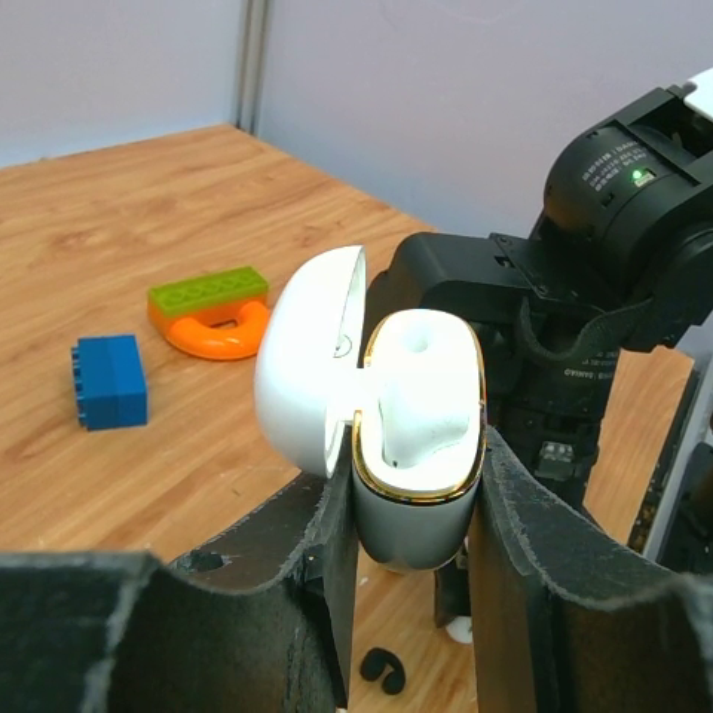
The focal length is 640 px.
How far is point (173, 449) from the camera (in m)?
0.437
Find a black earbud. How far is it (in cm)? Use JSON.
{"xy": [379, 657], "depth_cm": 5.1}
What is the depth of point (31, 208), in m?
0.617
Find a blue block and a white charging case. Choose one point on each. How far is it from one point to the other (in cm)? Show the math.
Blue block: pixel (109, 375), depth ≈ 43.1 cm
White charging case: pixel (410, 397), depth ≈ 10.6 cm
Gap across the image ≈ 21.1 cm
Depth gap = 43.1 - 10.6 = 32.5 cm
Straight-line distance = sqrt(gap across the image^2 + depth gap^2) = sqrt(21.1^2 + 32.5^2) = 38.7 cm
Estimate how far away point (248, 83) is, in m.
0.910
